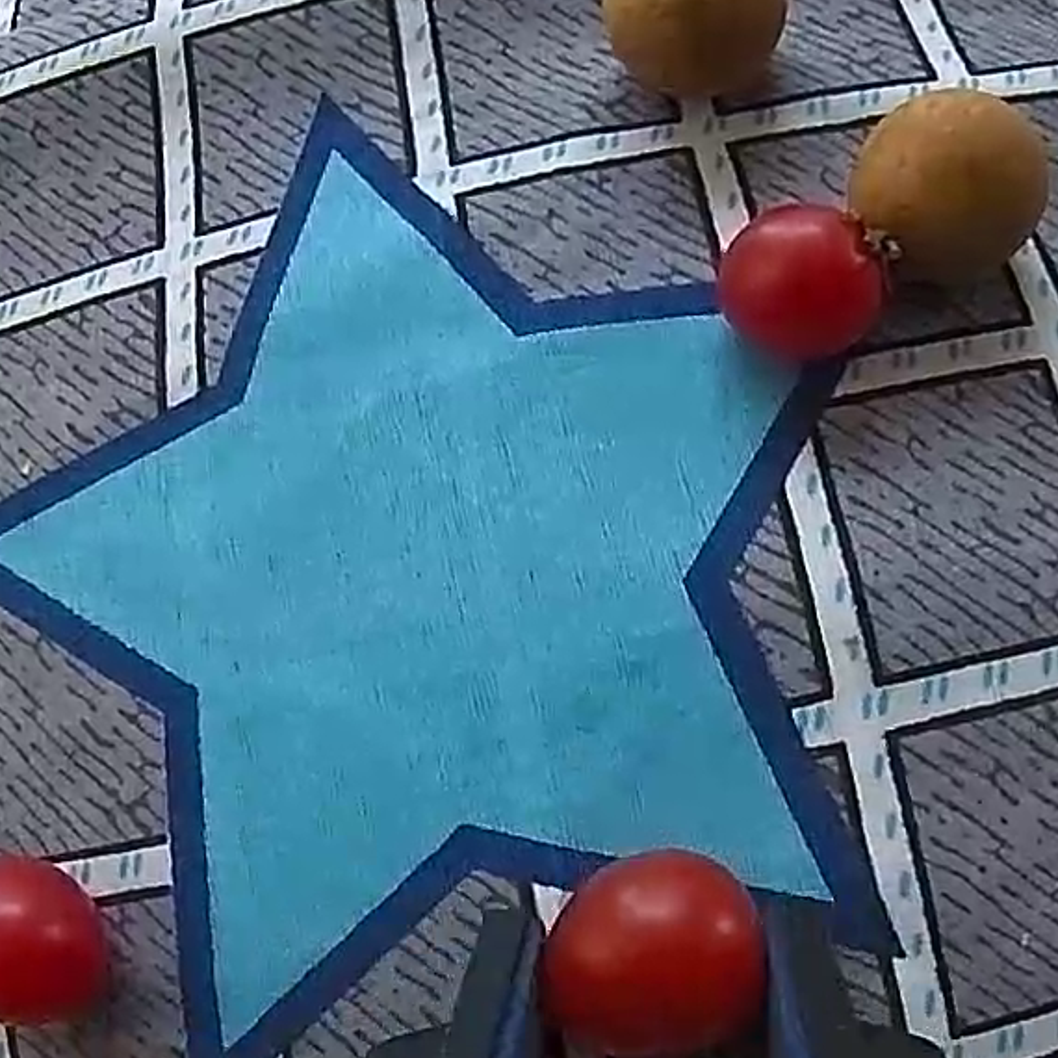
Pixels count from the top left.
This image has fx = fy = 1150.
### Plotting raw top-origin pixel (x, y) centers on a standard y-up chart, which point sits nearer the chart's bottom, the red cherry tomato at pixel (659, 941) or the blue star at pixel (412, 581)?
The blue star

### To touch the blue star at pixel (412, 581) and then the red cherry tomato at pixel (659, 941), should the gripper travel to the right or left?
Right

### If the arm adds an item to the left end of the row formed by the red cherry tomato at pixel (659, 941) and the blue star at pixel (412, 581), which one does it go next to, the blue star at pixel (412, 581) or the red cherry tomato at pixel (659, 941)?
The blue star

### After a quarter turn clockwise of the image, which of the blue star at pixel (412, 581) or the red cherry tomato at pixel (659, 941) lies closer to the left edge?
The red cherry tomato

